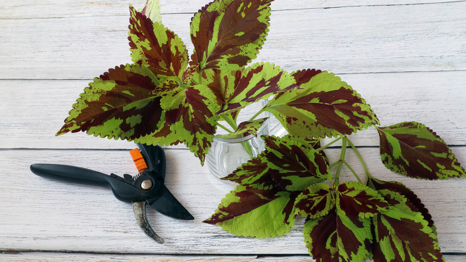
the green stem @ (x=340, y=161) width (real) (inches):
0.2
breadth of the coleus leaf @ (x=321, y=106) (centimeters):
5.9
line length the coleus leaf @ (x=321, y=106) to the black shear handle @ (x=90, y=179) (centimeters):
29.5
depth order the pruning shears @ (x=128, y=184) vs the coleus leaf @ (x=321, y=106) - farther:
pruning shears
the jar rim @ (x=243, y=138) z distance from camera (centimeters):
59.3
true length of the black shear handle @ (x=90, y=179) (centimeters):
13.5
